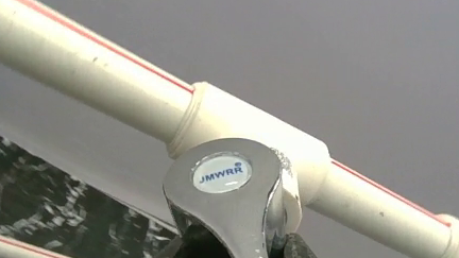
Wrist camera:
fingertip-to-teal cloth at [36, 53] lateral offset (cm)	No teal cloth in view
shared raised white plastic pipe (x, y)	[77, 62]
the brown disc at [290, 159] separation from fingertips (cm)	Not in frame
